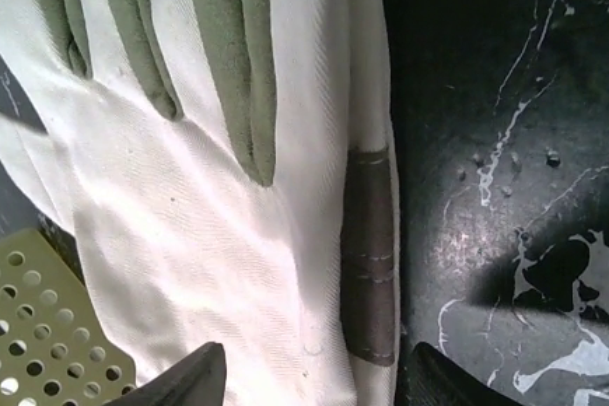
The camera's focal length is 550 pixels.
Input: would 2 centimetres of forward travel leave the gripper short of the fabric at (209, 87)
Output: yes
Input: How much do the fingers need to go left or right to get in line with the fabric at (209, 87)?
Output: 25 millimetres left
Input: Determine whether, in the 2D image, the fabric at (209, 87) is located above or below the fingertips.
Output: above
